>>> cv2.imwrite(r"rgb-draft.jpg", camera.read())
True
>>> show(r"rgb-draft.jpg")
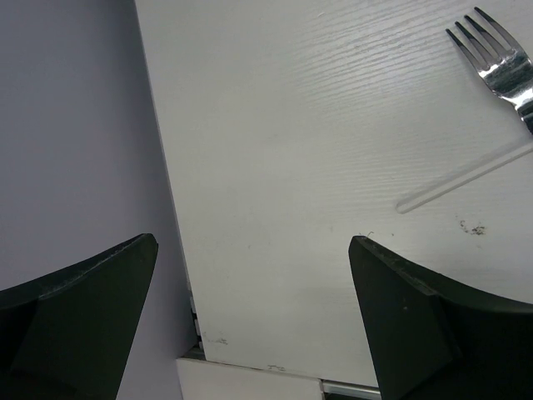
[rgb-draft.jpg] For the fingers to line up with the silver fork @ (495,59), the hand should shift 16 cm right.
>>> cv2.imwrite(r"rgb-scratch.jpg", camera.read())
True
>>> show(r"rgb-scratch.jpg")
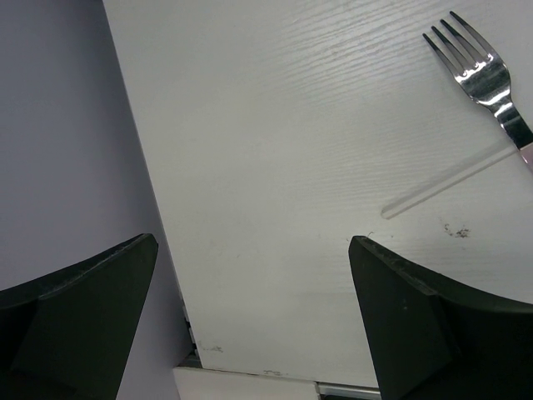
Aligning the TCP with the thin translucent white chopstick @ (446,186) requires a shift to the right.
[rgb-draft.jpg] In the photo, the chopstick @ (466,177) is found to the right of the gripper.
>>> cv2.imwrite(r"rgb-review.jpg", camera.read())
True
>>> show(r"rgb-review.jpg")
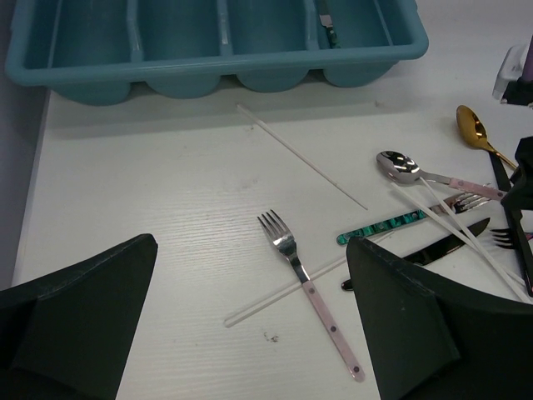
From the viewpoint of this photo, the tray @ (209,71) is 39 cm away.
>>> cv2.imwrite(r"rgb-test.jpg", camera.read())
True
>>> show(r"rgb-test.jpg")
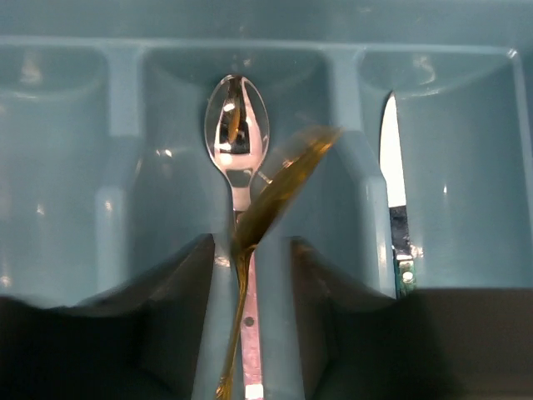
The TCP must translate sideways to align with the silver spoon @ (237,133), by 1 cm left.
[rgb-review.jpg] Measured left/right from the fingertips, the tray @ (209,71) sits 6 cm left.
